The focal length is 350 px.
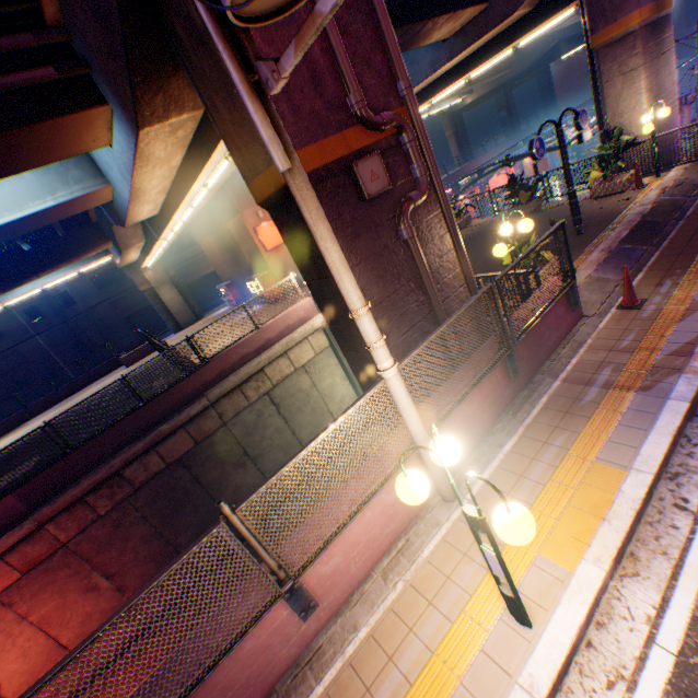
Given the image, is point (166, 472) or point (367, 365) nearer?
point (367, 365)

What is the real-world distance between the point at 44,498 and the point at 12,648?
4.64 m

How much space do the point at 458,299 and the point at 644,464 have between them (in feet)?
13.7

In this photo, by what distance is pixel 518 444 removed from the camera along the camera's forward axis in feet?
17.6

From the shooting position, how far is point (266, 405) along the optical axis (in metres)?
14.8

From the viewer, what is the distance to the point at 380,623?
4.08 meters

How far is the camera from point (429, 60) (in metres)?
15.6

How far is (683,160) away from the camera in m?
12.1

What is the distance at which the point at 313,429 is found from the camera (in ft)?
53.1

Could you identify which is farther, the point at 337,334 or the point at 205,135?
the point at 205,135

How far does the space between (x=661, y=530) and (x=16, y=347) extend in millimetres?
47489

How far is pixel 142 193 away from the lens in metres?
10.9

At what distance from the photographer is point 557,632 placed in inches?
131

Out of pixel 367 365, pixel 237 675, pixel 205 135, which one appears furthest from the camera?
pixel 205 135

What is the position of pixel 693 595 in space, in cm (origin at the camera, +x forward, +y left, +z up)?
(329, -323, -232)

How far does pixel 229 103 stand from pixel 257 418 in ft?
38.6

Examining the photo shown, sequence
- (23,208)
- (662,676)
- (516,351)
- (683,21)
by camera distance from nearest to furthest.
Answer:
(662,676) → (516,351) → (23,208) → (683,21)

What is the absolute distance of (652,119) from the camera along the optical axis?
12.2 m

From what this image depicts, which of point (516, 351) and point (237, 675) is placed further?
point (516, 351)

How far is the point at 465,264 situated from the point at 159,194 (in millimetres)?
10807

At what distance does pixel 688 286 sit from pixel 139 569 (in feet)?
58.6

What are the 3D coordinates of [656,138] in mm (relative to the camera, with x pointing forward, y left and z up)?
(12546, -11036, 7551)

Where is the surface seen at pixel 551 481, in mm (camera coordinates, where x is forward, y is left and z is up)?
(4610, -2672, -1749)
